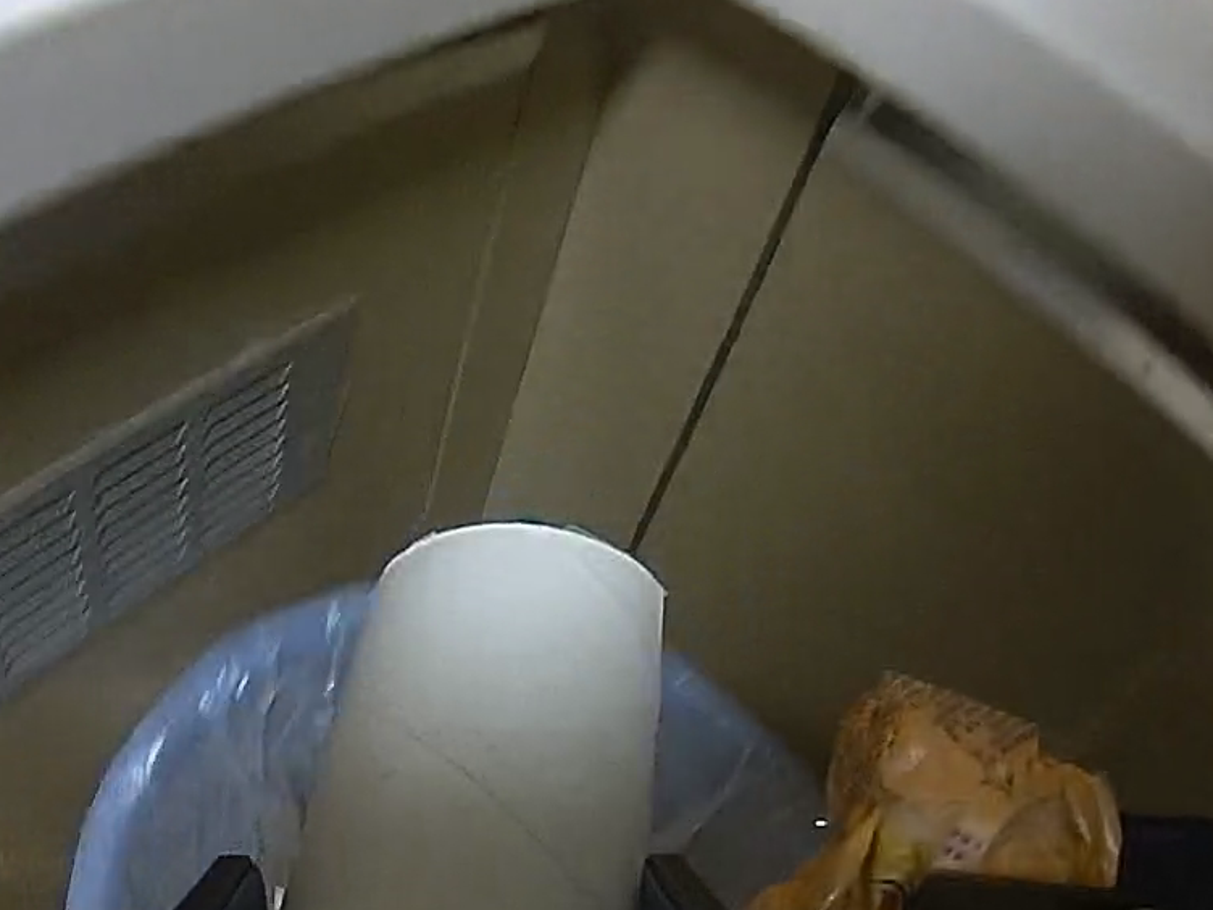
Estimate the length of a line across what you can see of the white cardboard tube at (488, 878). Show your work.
True size ≈ 4.1 cm
Opposite edges: (301, 855), (634, 896)
Size in the image = √((634 − 301)² + (896 − 855)²) = 336 px
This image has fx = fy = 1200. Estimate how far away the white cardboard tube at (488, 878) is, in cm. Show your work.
Distance from the camera = focal length × true size ÷ size in the image = 1200 × 4.1 ÷ 336 = 14.6 cm
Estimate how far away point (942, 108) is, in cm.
25.8
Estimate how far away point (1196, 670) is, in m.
0.305
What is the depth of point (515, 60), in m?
0.309
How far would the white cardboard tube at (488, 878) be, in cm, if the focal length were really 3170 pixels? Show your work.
Distance from the camera = focal length × true size ÷ size in the image = 3170 × 4.1 ÷ 336 = 38.7 cm
